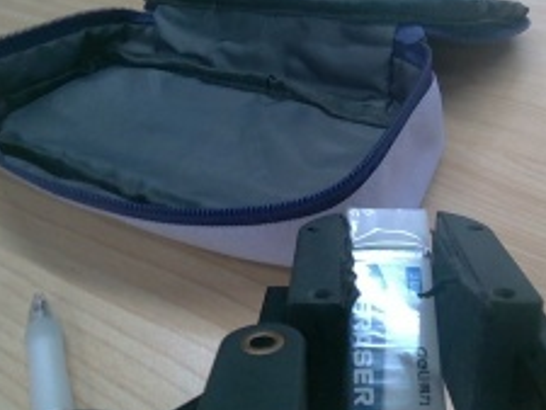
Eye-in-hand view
distance from the open pencil case at (197, 120) to the eraser at (391, 323) = 195 millimetres.
straight-line distance the spot at (377, 15) to the spot at (30, 32) = 172 millimetres.
deeper object, the open pencil case at (197, 120) vs the eraser at (391, 323) = The open pencil case.
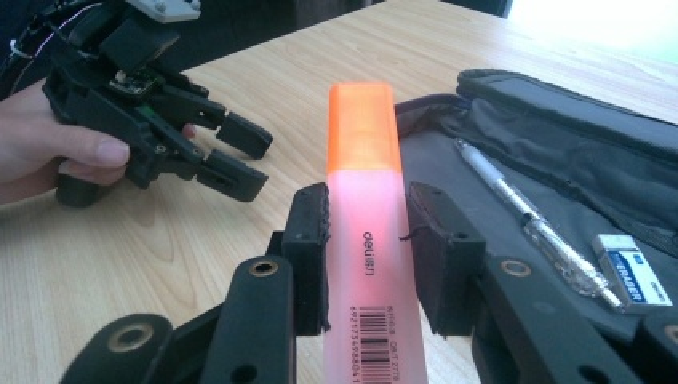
distance from the spot at (237, 61) to the pencil case at (514, 210) = 356 millimetres.
straight-line distance the spot at (342, 343) to the spot at (595, 293) = 167 millimetres.
deeper object, the pencil case at (514, 210) vs the spot at (411, 151) = The spot at (411, 151).
